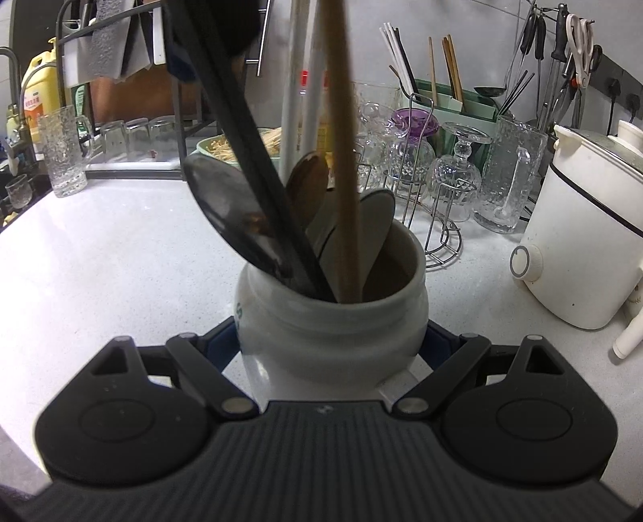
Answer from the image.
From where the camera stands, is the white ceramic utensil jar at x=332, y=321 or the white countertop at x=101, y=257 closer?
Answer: the white ceramic utensil jar
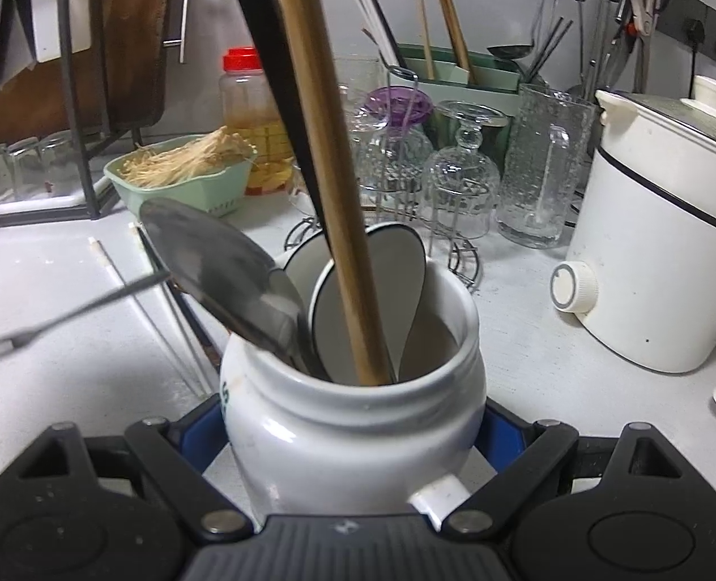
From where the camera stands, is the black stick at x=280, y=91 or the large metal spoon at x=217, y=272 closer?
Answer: the black stick
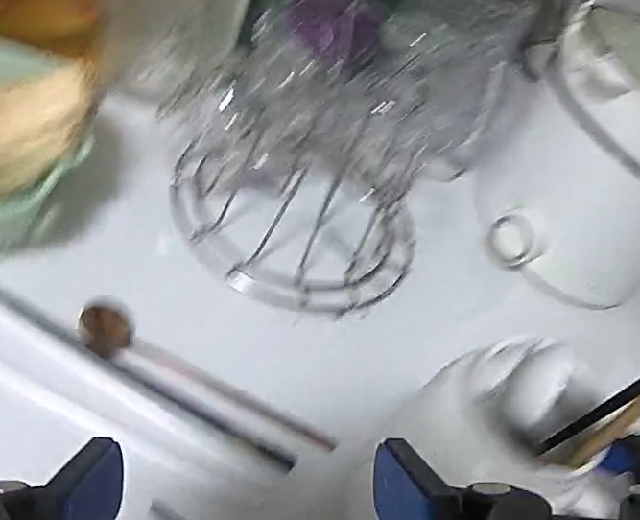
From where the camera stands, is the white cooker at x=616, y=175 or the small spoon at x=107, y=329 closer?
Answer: the small spoon
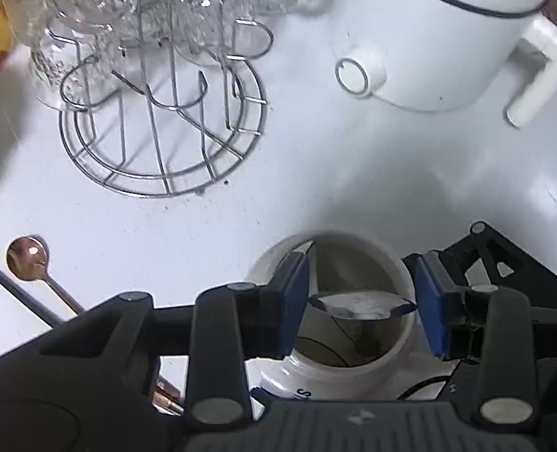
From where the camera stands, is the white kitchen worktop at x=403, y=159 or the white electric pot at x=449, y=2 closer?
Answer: the white electric pot
